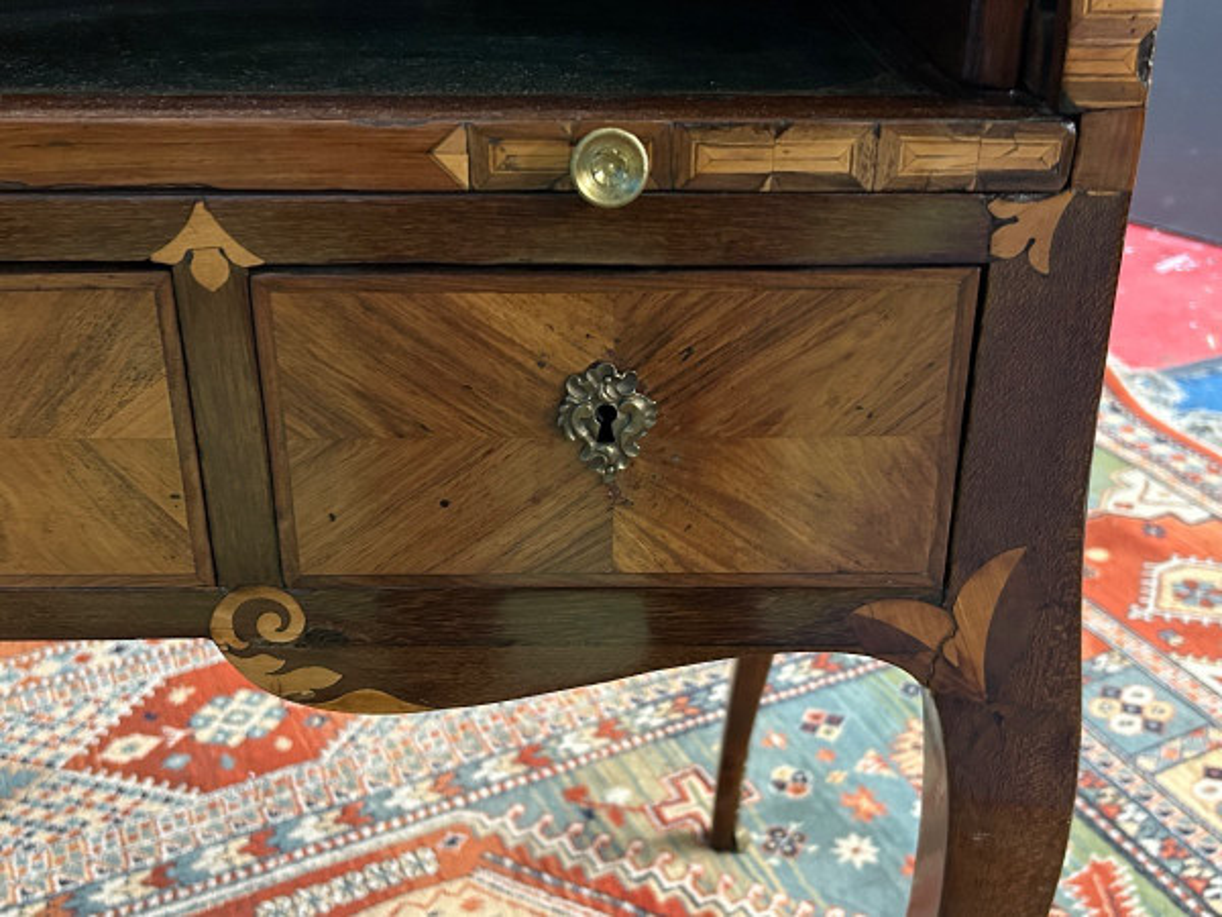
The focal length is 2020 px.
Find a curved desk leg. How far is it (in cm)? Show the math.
Pixel: (736, 746)
Endpoints: (719, 848), (754, 655)
Span in the image = sqrt((754 - 719)^2 + (848 - 655)^2) = 196 px
True span ≈ 12.6 cm
Depth = focal length * true span / span in the image = 2020 * 12.6 / 196 = 129.9 cm
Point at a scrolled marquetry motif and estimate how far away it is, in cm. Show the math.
Pixel: (269, 669)
Endpoints: (216, 606), (416, 712)
Span in the image = sqrt((416 - 216)^2 + (712 - 606)^2) = 226 px
True span ≈ 9.3 cm
Depth = focal length * true span / span in the image = 2020 * 9.3 / 226 = 83.1 cm
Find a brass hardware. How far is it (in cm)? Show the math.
Pixel: (605, 416)
Endpoints: (595, 363), (614, 477)
Span in the image = sqrt((614 - 595)^2 + (477 - 363)^2) = 116 px
True span ≈ 4.5 cm
Depth = focal length * true span / span in the image = 2020 * 4.5 / 116 = 78.4 cm
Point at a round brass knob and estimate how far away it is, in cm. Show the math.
Pixel: (609, 168)
Endpoints: (571, 159), (648, 176)
Span in the image = sqrt((648 - 571)^2 + (176 - 159)^2) = 79 px
True span ≈ 2.9 cm
Depth = focal length * true span / span in the image = 2020 * 2.9 / 79 = 74.2 cm
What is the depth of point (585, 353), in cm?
77.3
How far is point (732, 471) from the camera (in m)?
0.796
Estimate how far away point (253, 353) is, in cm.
77.3
